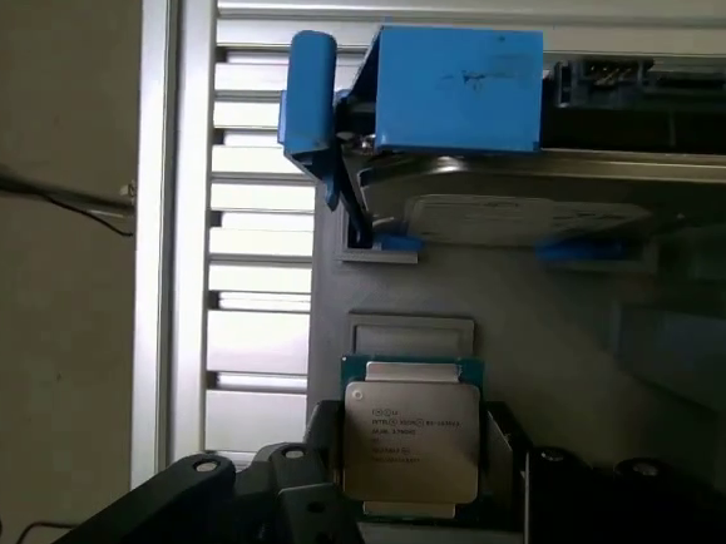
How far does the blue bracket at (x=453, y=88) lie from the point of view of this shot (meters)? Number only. 0.077
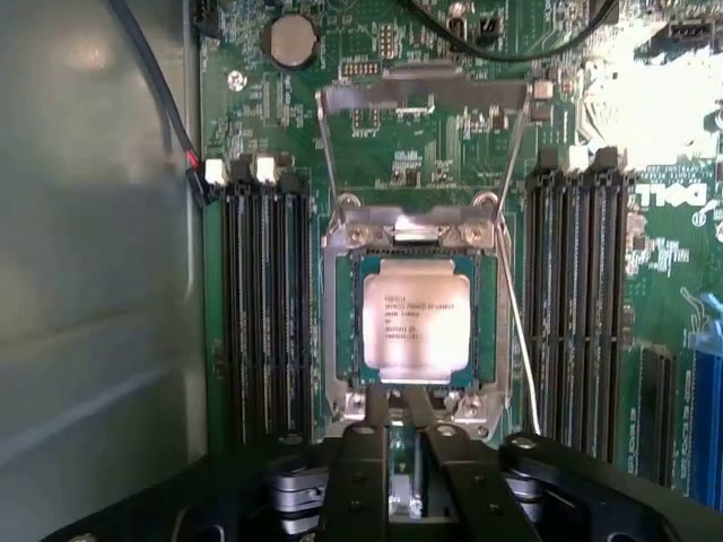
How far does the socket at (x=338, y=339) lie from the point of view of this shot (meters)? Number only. 0.185
